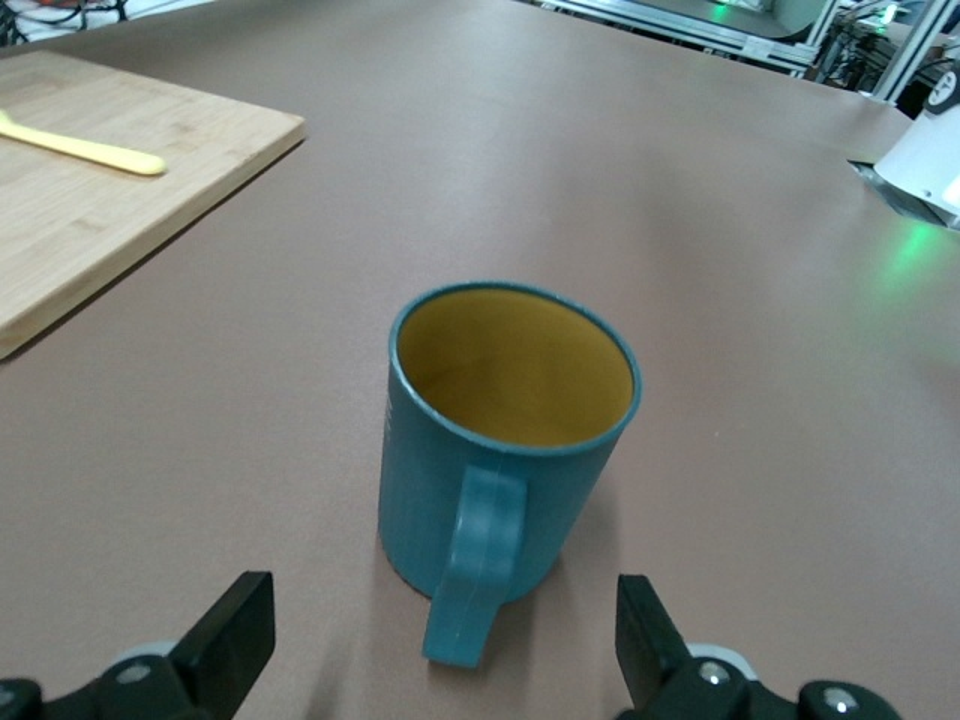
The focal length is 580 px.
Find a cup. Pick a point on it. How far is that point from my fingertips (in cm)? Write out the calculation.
Where the fingertips would meet: at (448, 586), depth ≈ 16.4 cm
Cup: at (515, 386), depth ≈ 23.2 cm
Forward = object depth - fingertip depth = 23.2 - 16.4 = 6.8 cm
Right of the fingertips ≈ 2.2 cm
Down from the fingertips ≈ -5.4 cm
Distance = √(forward² + right² + down²) = √(6.8² + 2.2² + (-5.4)²) = 9.0 cm
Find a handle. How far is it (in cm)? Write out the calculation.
Pixel: (488, 531)
Edge pixels: (448, 562), (512, 578)
Apparent span = √((512 - 448)² + (578 - 562)²) = 66 px
True span ≈ 1.7 cm
Distance from the camera = focal length × true span / apparent span = 580 × 1.7 / 66 = 14.9 cm
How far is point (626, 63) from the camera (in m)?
1.02
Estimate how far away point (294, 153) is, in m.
0.48
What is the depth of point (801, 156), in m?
0.79
